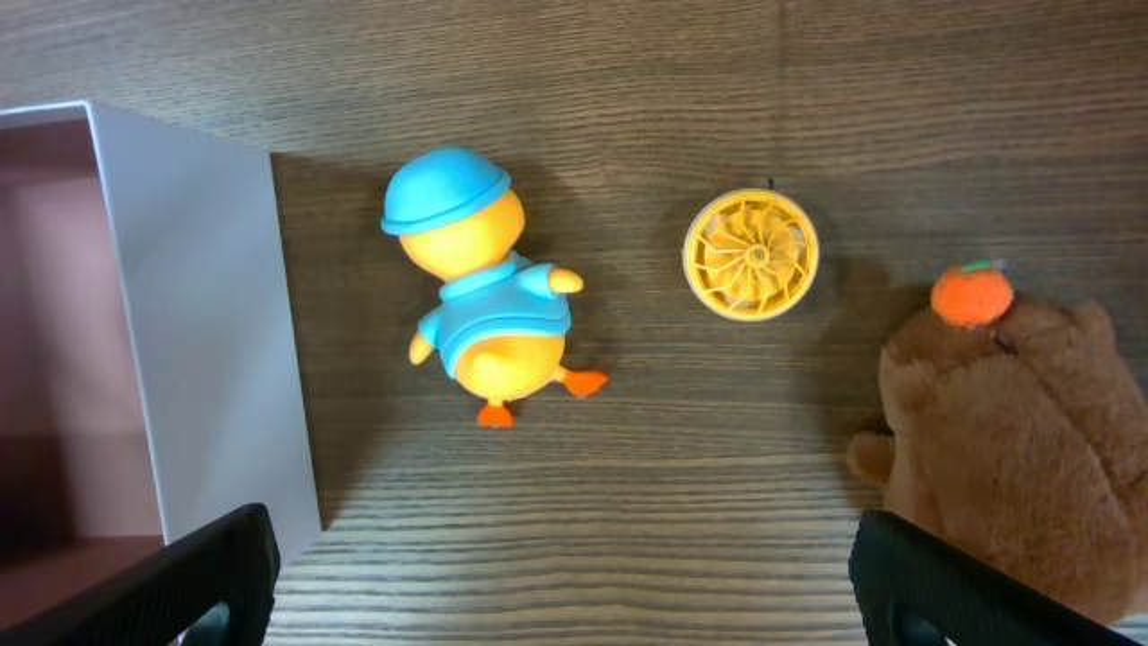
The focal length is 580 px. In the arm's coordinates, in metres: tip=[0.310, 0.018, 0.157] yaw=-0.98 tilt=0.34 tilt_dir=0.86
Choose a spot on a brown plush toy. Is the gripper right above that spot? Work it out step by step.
Brown plush toy: pixel (1007, 465)
Going straight down, the gripper lands at: (606, 360)
Gap right in the picture: about 0.126 m
Gap up in the picture: about -0.018 m
Picture right, in the arm's axes = (cos(yaw), sin(yaw)) = (cos(-0.98), sin(-0.98)) = (0.557, -0.830)
Picture up, in the arm's axes = (-sin(yaw), cos(yaw)) = (0.830, 0.557)
Move = gap right * picture right + gap up * picture up = 0.126 * (0.557, -0.830) + (-0.018) * (0.830, 0.557) = (0.055, -0.115) m
Goal = tip + move = (0.310, 0.018) + (0.055, -0.115) = (0.365, -0.097) m
Length of the move = sqrt(0.055^2 + (-0.115)^2) = 0.127 m
Lined up (within 0.02 m)? 0.127 >= 0.02, so no
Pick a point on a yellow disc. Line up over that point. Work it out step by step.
Yellow disc: pixel (750, 252)
Going straight down, the gripper lands at: (606, 360)
Gap right in the picture: about 0.055 m
Gap up in the picture: about 0.048 m
Picture right, in the arm's axes = (cos(yaw), sin(yaw)) = (cos(-0.98), sin(-0.98)) = (0.557, -0.830)
Picture up, in the arm's axes = (-sin(yaw), cos(yaw)) = (0.830, 0.557)
Move = gap right * picture right + gap up * picture up = 0.055 * (0.557, -0.830) + 0.048 * (0.830, 0.557) = (0.070, -0.019) m
Goal = tip + move = (0.310, 0.018) + (0.070, -0.019) = (0.380, -0.001) m
Length of the move = sqrt(0.070^2 + (-0.019)^2) = 0.073 m
Lined up before the move (within 0.02 m)? 0.073 >= 0.02, so no
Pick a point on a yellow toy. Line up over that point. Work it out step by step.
Yellow toy: pixel (495, 329)
Going straight down, the gripper lands at: (606, 360)
Gap right in the picture: about -0.040 m
Gap up in the picture: about 0.020 m
Picture right, in the arm's axes = (cos(yaw), sin(yaw)) = (cos(-0.98), sin(-0.98)) = (0.557, -0.830)
Picture up, in the arm's axes = (-sin(yaw), cos(yaw)) = (0.830, 0.557)
Move = gap right * picture right + gap up * picture up = -0.040 * (0.557, -0.830) + 0.020 * (0.830, 0.557) = (-0.006, 0.044) m
Goal = tip + move = (0.310, 0.018) + (-0.006, 0.044) = (0.304, 0.062) m
Length of the move = sqrt((-0.006)^2 + 0.044^2) = 0.044 m
Lined up before the move (within 0.02 m)? 0.044 >= 0.02, so no
